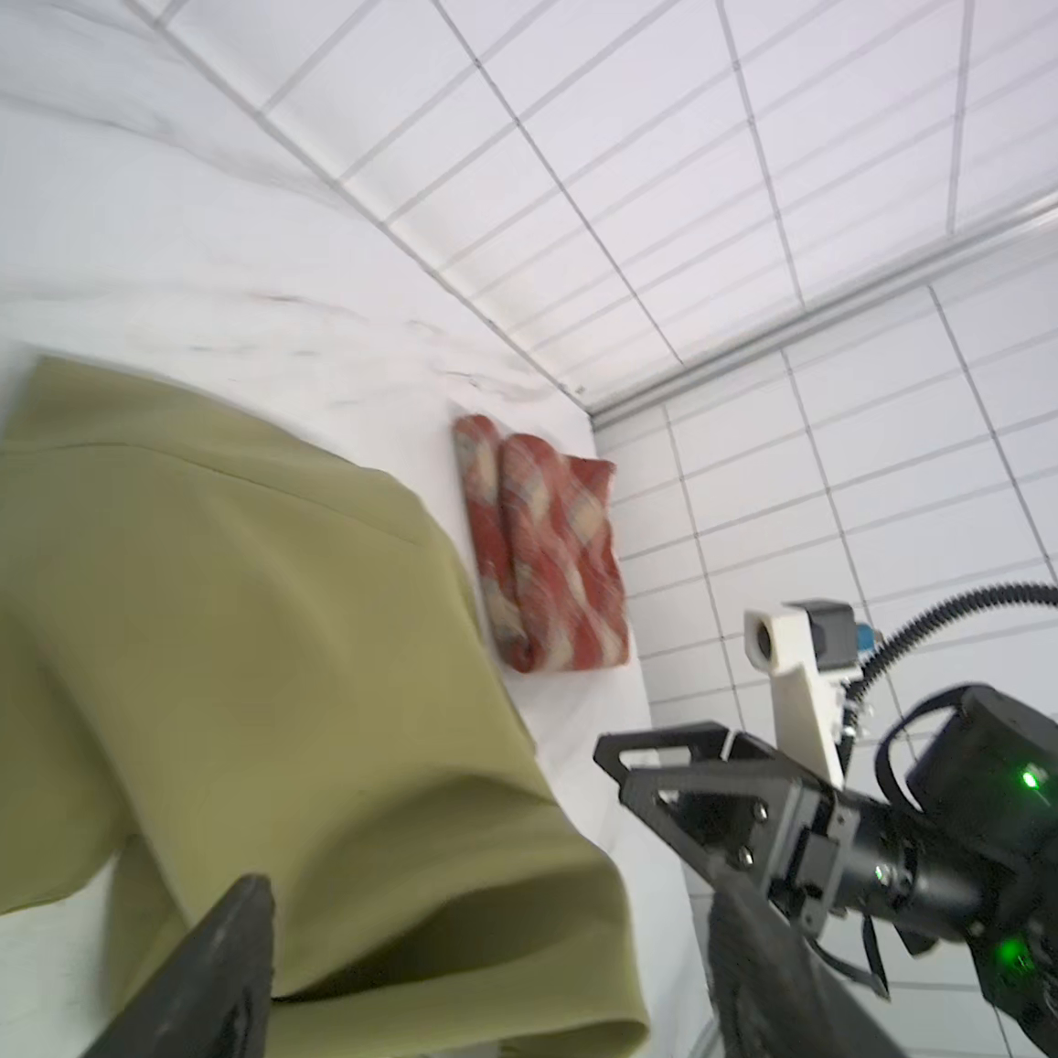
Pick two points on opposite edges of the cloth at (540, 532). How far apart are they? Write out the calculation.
Physical span ≈ 20.5 cm
Edge pixels: (533, 436), (552, 669)
Apparent span = √((552 − 533)² + (669 − 436)²) = 234 px
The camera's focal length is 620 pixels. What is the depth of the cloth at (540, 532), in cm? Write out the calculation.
Distance = focal length × physical span ÷ apparent span = 620 × 20.5 ÷ 234 = 54.3 cm
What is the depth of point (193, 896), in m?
0.175
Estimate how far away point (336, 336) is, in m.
0.452
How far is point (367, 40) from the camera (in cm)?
43.2
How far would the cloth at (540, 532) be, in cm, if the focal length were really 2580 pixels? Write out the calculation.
Distance = focal length × physical span ÷ apparent span = 2580 × 20.5 ÷ 234 = 226.0 cm
